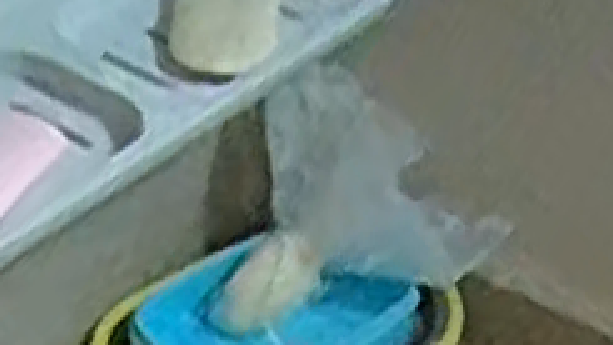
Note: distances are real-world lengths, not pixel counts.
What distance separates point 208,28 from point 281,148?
0.124m

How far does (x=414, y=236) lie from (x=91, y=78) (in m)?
0.207

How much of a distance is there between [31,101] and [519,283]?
0.262 meters

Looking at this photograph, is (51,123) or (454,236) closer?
(51,123)

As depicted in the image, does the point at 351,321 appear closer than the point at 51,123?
No

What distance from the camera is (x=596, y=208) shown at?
0.641 metres

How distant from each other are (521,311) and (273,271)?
0.377 ft

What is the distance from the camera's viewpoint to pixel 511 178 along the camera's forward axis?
669 mm

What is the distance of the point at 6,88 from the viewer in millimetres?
498

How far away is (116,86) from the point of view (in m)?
0.500

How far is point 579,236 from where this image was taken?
25.56 inches

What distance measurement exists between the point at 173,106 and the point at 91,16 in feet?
0.193

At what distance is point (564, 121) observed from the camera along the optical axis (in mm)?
646

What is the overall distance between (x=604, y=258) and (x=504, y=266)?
54mm

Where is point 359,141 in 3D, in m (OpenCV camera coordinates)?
(0.022, -0.013, 0.675)

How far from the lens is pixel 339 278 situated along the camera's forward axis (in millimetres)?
655

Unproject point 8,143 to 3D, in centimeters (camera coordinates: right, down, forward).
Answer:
(-8.8, -0.8, 47.3)

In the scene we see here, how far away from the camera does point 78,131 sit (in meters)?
0.492

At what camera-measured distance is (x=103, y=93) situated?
1.623 ft

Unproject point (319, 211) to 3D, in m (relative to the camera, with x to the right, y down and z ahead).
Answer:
(0.005, 0.016, 0.664)
